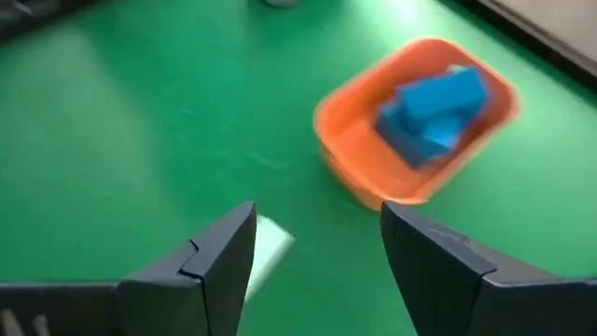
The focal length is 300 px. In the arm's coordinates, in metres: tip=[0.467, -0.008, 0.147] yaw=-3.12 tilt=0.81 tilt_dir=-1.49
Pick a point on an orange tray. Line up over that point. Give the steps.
Orange tray: at (364, 161)
Going straight down, the gripper lands at: (321, 270)
Gap right in the image ~ 0.042 m
Gap up in the image ~ 0.093 m
Image right, in the arm's axes = (cos(yaw), sin(yaw)) = (cos(-3.12), sin(-3.12)) = (-1.000, -0.022)
Image up, in the arm's axes = (-sin(yaw), cos(yaw)) = (0.022, -1.000)
Move = gap right * image right + gap up * image up = 0.042 * (-1.000, -0.022) + 0.093 * (0.022, -1.000) = (-0.040, -0.094) m
Goal = tip + move = (0.467, -0.008) + (-0.040, -0.094) = (0.427, -0.102) m
Distance to move = sqrt((-0.040)**2 + (-0.094)**2) = 0.102 m
Lined up to begin with (within 0.02 m)? 0.102 >= 0.02, so no
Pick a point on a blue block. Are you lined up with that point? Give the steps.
Blue block: at (452, 93)
Going straight down, the gripper lands at: (321, 270)
Gap right in the image ~ 0.102 m
Gap up in the image ~ 0.116 m
Image right, in the arm's axes = (cos(yaw), sin(yaw)) = (cos(-3.12), sin(-3.12)) = (-1.000, -0.022)
Image up, in the arm's axes = (-sin(yaw), cos(yaw)) = (0.022, -1.000)
Move = gap right * image right + gap up * image up = 0.102 * (-1.000, -0.022) + 0.116 * (0.022, -1.000) = (-0.099, -0.118) m
Goal = tip + move = (0.467, -0.008) + (-0.099, -0.118) = (0.368, -0.126) m
Distance to move = sqrt((-0.099)**2 + (-0.118)**2) = 0.154 m
Lined up (within 0.02 m)? 0.154 >= 0.02, so no
